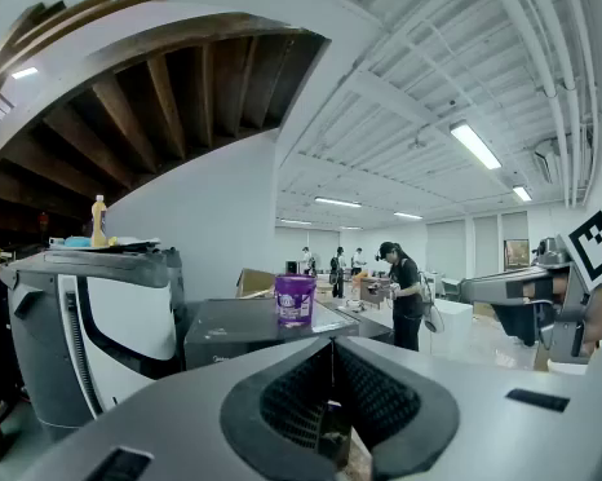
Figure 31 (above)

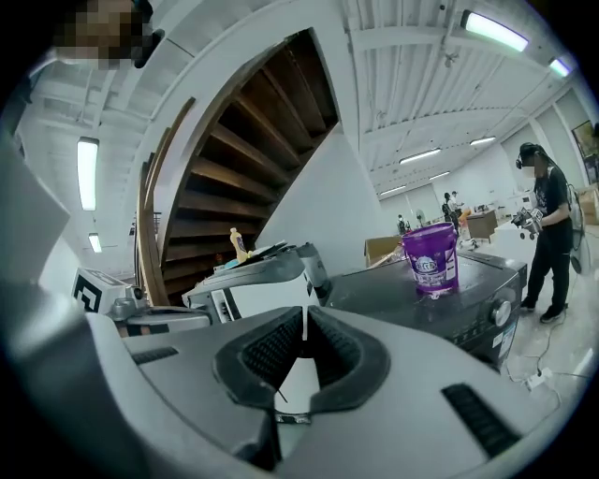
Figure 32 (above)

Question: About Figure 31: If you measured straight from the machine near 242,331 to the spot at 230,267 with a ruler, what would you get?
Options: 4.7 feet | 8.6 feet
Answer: 4.7 feet

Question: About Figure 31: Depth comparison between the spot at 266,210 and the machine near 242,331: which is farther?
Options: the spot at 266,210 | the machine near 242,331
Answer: the spot at 266,210

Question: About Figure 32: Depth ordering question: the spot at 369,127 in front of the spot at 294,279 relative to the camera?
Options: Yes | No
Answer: No

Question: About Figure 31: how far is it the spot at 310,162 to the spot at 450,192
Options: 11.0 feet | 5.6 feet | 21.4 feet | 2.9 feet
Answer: 11.0 feet

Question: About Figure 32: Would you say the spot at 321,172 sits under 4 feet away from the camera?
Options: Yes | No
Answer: No

